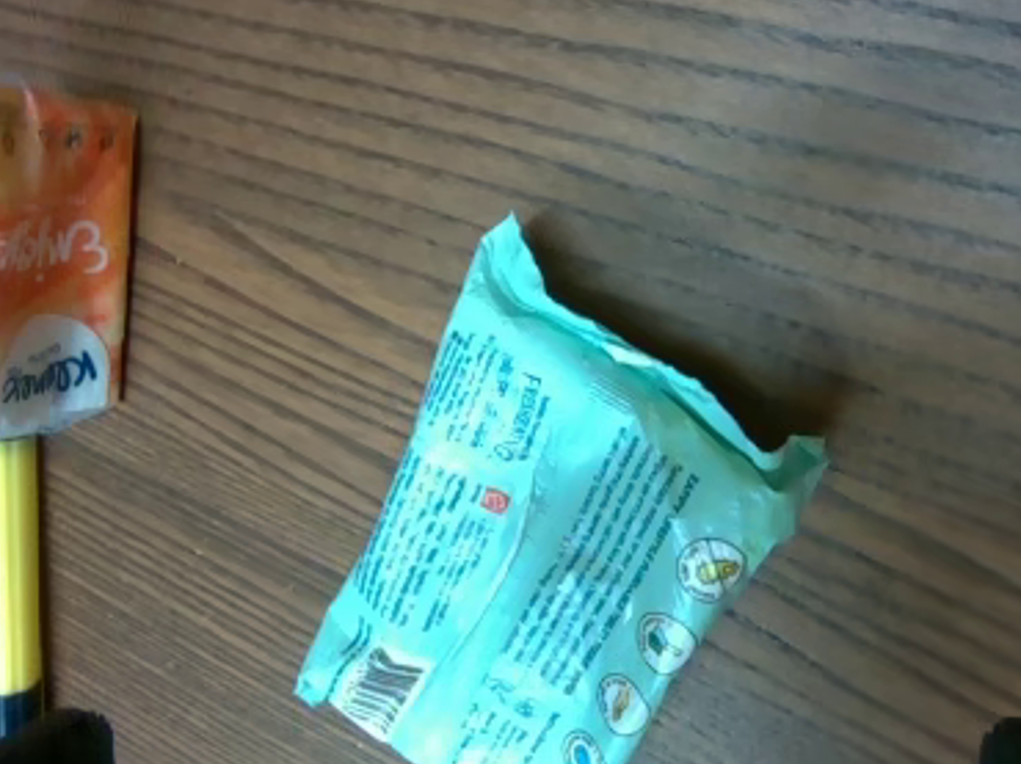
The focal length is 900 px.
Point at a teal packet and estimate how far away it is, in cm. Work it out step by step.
Location: (591, 506)
Endpoints: (403, 463), (691, 652)
Apparent span = √((691 - 403)² + (652 - 463)²) = 344 px
True span ≈ 6.7 cm
Distance from the camera = focal length × true span / apparent span = 900 × 6.7 / 344 = 17.5 cm
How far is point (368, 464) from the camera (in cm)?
21.3
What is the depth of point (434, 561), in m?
0.19
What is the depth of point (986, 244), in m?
0.16
